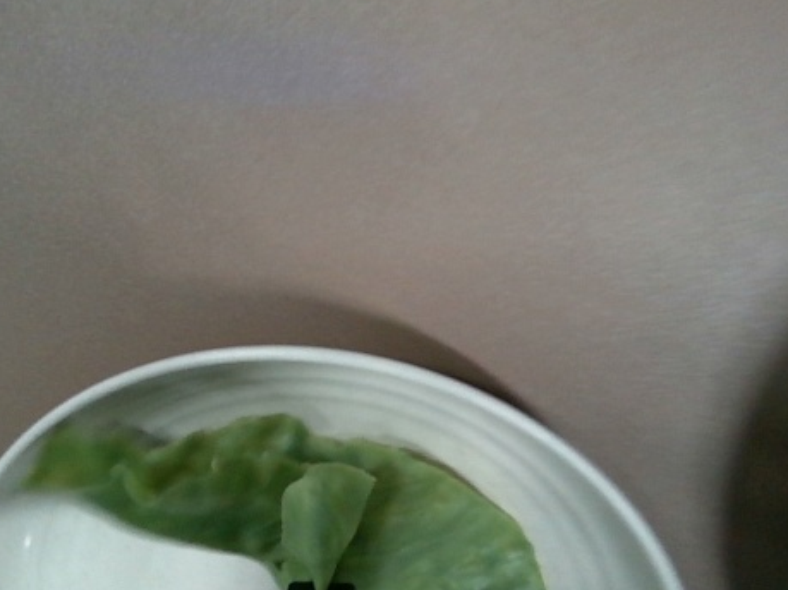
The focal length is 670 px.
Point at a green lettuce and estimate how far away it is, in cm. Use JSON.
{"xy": [366, 513], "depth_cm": 16.3}
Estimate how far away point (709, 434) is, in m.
0.163
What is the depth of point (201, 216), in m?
0.157
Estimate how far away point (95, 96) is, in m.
0.150
